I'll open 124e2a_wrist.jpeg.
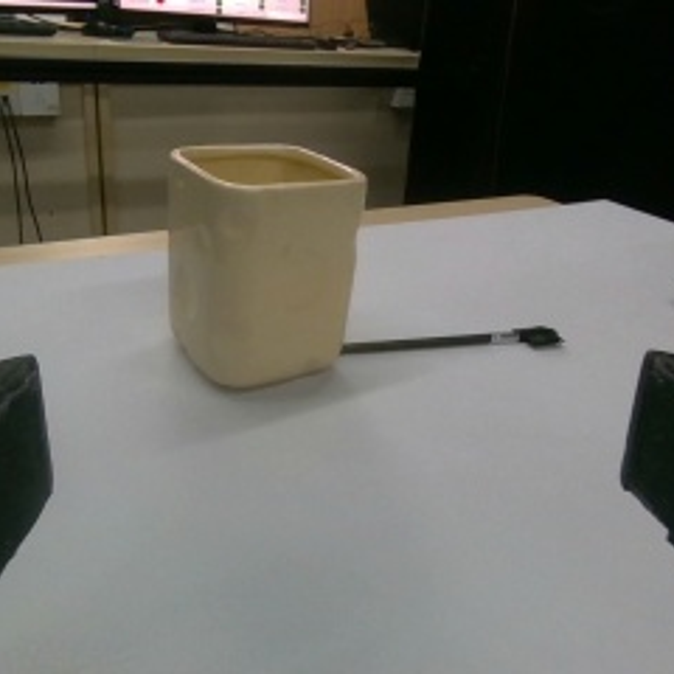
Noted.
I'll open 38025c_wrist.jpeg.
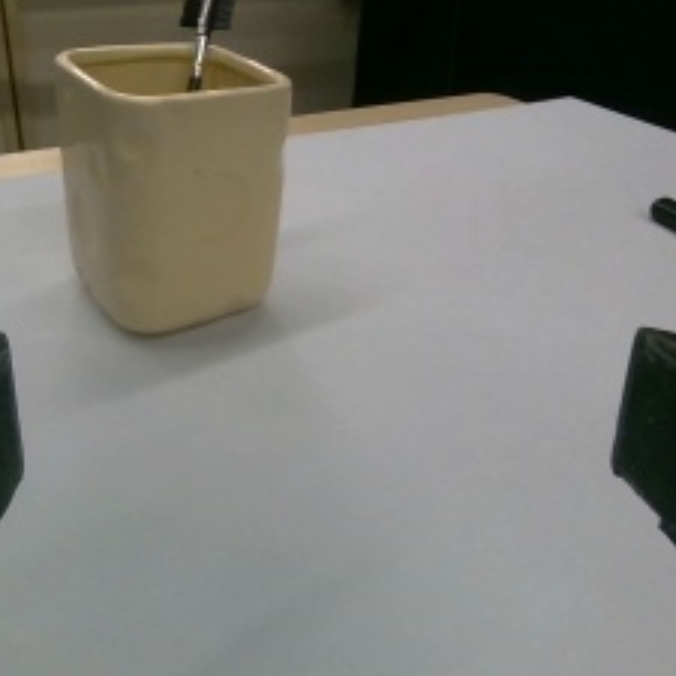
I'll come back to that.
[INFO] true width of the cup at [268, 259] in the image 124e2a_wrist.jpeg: 9.7 cm
